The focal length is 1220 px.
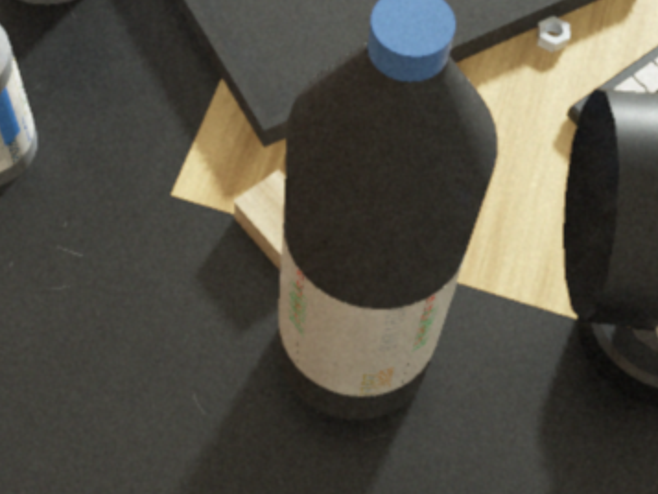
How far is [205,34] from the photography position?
0.779 meters

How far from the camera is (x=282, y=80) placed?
78.8cm

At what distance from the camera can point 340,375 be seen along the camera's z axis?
63.3 centimetres

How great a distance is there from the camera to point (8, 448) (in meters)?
0.673

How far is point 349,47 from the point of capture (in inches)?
31.59

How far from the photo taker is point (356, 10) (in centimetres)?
81.6

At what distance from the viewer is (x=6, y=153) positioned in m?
0.723

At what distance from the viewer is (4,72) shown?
26.39 inches
